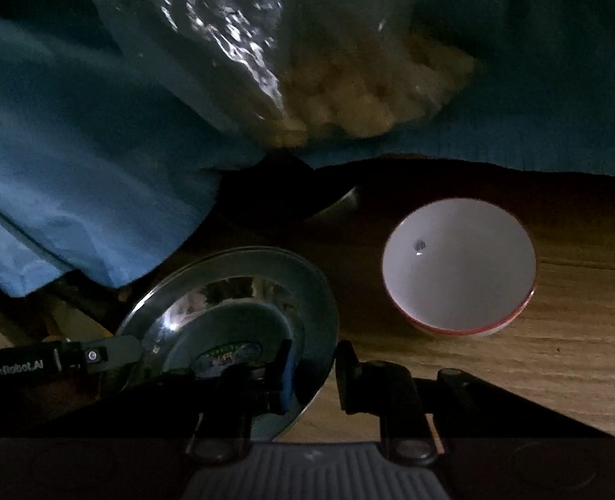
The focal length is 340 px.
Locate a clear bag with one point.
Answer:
(310, 61)

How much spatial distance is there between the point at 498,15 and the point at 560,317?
185 millimetres

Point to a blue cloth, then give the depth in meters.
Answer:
[55, 154], 0.205 meters

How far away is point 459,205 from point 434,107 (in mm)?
59

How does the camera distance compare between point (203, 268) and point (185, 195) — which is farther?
point (185, 195)

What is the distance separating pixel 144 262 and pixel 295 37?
21.0 cm

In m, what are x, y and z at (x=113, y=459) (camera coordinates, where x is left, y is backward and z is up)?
(0.035, -0.046, -0.037)

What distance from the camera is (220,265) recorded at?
205 mm

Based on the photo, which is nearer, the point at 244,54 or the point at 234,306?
the point at 244,54

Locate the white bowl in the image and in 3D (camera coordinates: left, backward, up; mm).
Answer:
[458,265], at (-81, -172, -8)

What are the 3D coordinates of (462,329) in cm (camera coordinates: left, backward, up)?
(-7.2, -14.5, -3.6)

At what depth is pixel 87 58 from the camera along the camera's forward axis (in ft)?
0.59

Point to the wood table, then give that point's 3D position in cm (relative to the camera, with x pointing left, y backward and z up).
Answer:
[565,339], at (-13.8, -14.3, -4.7)

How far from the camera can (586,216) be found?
17.3 cm

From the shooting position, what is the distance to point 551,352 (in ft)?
0.47

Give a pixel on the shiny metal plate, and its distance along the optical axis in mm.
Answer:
(236, 311), 199 mm

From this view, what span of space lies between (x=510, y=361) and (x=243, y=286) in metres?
0.16

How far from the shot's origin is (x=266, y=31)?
0.480 feet

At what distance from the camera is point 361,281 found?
219mm

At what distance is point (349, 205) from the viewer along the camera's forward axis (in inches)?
9.12

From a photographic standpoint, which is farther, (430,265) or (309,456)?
(430,265)

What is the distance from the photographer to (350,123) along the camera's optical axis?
190 millimetres
